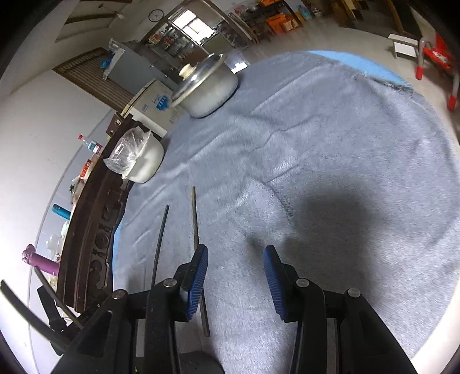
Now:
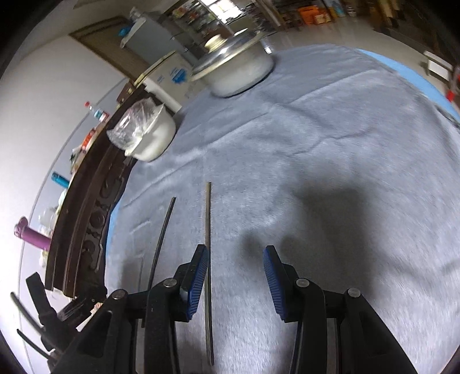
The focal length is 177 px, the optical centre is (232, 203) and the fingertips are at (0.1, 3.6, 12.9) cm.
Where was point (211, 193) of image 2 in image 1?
[195, 194]
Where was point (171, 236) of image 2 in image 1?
[168, 237]
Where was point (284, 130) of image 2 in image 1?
[246, 134]
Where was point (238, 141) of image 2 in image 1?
[213, 150]
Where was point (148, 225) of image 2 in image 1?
[148, 233]
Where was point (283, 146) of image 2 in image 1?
[245, 146]
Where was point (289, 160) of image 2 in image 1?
[250, 155]
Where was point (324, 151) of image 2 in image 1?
[274, 142]
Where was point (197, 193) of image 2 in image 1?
[185, 197]
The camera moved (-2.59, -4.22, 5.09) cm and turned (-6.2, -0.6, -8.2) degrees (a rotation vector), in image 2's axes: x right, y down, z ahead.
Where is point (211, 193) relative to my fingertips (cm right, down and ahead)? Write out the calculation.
In image 1: (195, 194)
Lens distortion: small
Corrected for the turn = (195, 194) rotated by (6.2, 0.6, 8.2) degrees = (200, 170)
Parallax in y = 170 - 193 = -23 px
Pixels from centre = 170 - 203 = -33 px
Depth = (focal length * move down - pixels from centre * move ahead) / parallax = (177 * (-4.22) - (-33) * 5.09) / (-23) = (-746.94 - (-167.97)) / (-23) = -578.97 / (-23) = 25.2 cm
Right of the camera = (x - centre x) * depth / focal length = (211 - 232) * 25.2 / 177 = -3.0 cm
Down from the camera = (y - centre y) * depth / focal length = (193 - 203) * 25.2 / 177 = -1.4 cm
From the fingertips = (right, down, depth) - fingertips = (-3.0, -1.4, 25.2) - (0.1, 3.6, 12.9) = (-3.1, -5.0, 12.3) cm
Between the fingers? no
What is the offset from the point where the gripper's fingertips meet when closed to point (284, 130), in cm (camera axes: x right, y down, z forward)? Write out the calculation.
In image 1: (246, 134)
Lens distortion: too large to triangulate
Depth: about 21.6 cm
Right of the camera: about 6.9 cm
Down from the camera: about -9.8 cm
From the fingertips = (right, down, depth) - fingertips = (6.9, -9.8, 21.6) - (0.1, 3.6, 12.9) = (6.8, -13.4, 8.7) cm
Between the fingers? no
